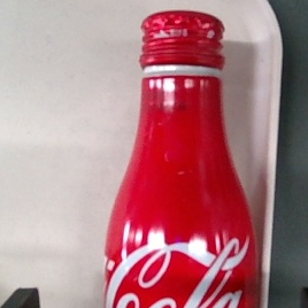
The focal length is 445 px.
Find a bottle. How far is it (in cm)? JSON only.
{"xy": [183, 247], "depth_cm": 13.4}
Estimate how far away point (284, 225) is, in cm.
18.3
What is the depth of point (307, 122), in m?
0.182
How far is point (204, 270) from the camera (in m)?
0.134
